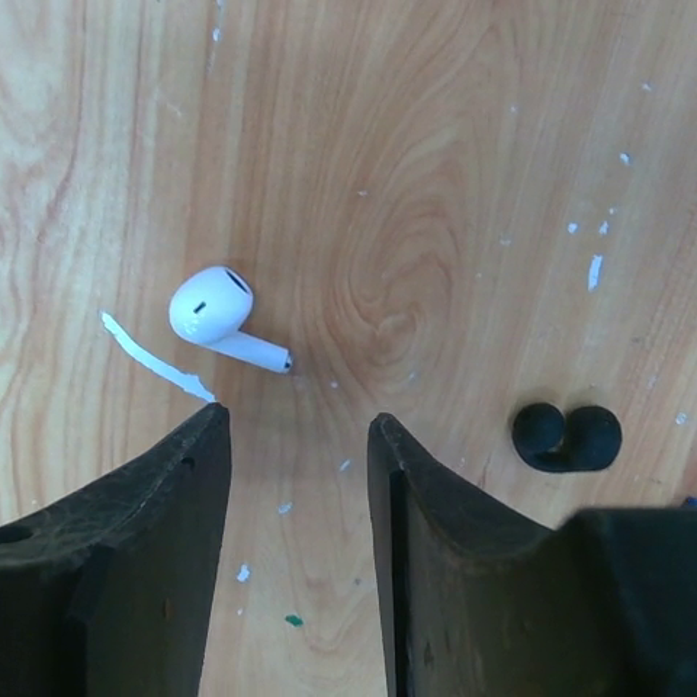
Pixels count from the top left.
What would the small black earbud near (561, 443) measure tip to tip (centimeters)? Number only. 2.6
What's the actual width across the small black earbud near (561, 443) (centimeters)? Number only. 1.5
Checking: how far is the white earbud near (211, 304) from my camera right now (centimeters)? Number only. 13.8
